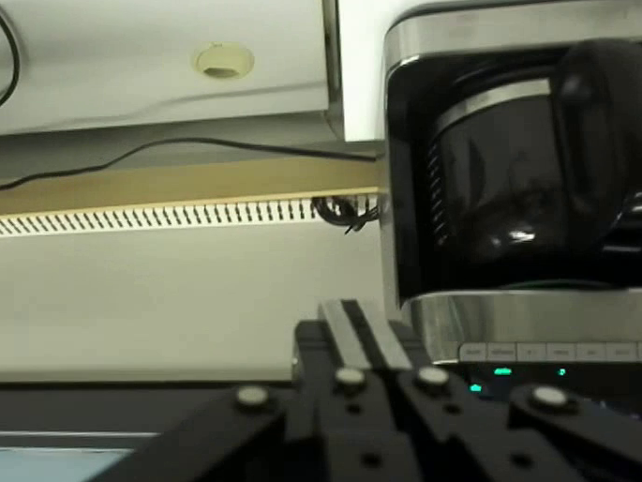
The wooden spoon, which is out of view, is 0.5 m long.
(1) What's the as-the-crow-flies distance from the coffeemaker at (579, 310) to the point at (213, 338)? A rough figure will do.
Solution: 47 cm
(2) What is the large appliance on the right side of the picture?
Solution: It is a coffeemaker with a dark carafe inside.
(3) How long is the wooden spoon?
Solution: The wooden spoon is 0.5 m long.
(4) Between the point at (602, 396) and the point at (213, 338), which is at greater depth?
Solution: the point at (213, 338)
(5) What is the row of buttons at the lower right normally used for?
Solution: The buttons are normally used to control the appliance's settings.
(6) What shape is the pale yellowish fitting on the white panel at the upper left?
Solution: Round, roughly oval
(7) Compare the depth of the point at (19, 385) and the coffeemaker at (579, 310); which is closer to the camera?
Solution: the coffeemaker at (579, 310)
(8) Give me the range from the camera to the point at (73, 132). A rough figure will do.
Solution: 91 cm
